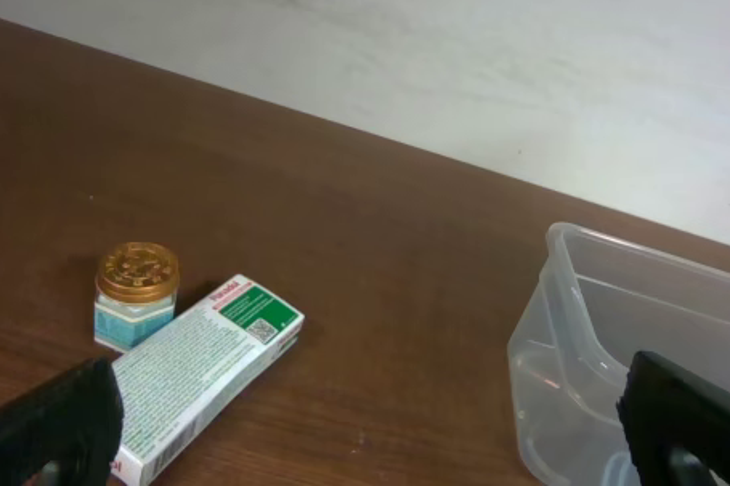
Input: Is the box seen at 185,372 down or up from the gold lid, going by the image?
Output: Down
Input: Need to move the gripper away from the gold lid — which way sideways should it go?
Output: Right
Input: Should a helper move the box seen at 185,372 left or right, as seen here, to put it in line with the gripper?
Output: Right
